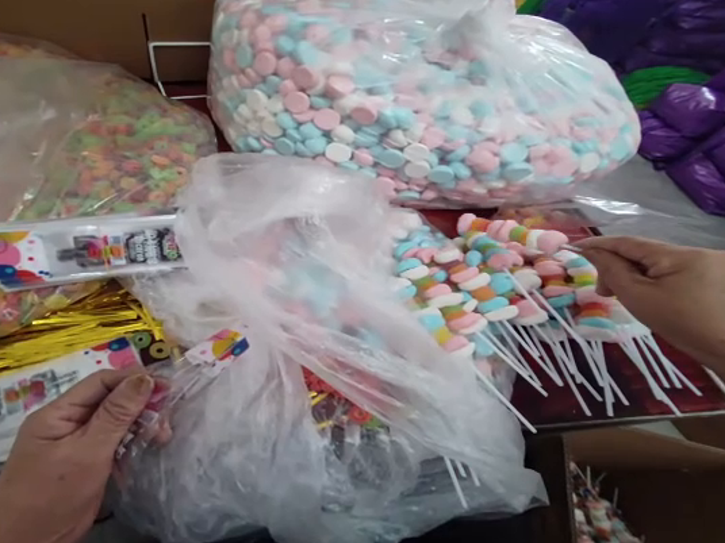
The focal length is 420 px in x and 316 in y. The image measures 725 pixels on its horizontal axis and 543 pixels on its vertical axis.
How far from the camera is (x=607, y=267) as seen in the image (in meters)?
0.33

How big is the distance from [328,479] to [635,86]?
257.8cm

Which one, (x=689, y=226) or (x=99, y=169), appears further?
(x=689, y=226)

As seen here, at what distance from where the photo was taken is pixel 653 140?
1890 millimetres

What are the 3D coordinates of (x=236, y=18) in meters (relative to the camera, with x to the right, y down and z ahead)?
(-0.127, -0.336, 0.382)

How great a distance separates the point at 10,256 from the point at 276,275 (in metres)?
0.20

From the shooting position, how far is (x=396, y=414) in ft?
1.01

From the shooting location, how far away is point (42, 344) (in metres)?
0.31

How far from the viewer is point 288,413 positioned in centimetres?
29.5

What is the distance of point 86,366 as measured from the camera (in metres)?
0.30

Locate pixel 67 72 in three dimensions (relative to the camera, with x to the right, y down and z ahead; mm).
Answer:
(-364, -325, 450)

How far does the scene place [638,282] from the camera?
0.992ft

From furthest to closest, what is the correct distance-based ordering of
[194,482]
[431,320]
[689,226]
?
[689,226] → [431,320] → [194,482]

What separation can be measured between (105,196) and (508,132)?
1.320 feet

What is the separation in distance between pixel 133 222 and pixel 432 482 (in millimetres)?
374

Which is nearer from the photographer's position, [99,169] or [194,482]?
[194,482]

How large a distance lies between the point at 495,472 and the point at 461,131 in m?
0.37

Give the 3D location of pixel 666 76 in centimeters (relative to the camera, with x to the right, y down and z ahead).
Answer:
(134.9, -118.3, 203.6)

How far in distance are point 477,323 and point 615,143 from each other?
0.31 metres

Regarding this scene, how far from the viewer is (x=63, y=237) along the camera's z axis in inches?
11.61

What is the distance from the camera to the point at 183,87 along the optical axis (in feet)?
2.07

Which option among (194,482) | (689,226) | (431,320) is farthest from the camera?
(689,226)
